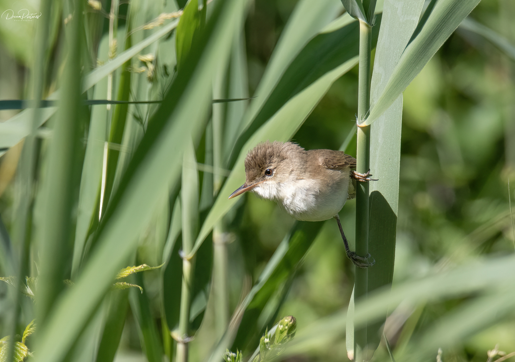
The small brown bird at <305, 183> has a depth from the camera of 22.3 cm.
